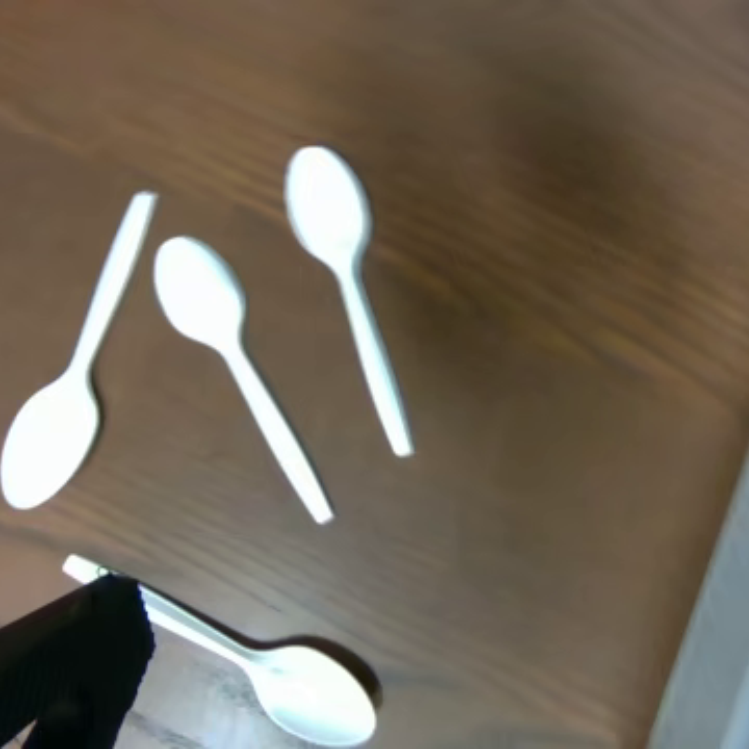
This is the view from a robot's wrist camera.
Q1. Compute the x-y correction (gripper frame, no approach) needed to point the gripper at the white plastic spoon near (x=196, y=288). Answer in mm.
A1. 134 mm left / 42 mm down

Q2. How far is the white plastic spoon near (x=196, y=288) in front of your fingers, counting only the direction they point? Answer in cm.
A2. 26.4 cm

